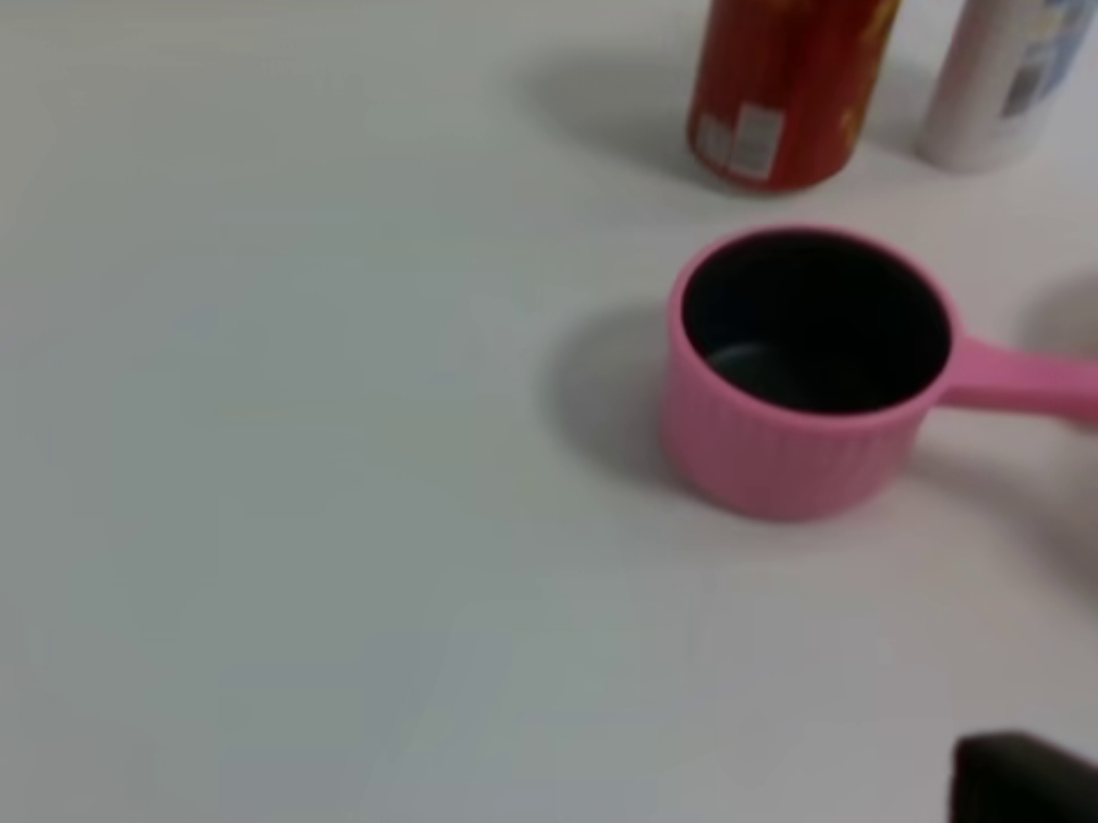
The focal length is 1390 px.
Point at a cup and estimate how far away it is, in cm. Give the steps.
Pixel: (814, 345)
Edges: (879, 244), (879, 489)
Span in the image = 489 − 244 = 245 px
Actual span ≈ 7.8 cm
Distance = focal length × actual span ÷ span in the image = 1390 × 7.8 ÷ 245 = 44.3 cm
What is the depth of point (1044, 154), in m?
0.578
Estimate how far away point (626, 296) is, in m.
0.529
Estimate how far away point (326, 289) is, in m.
0.529
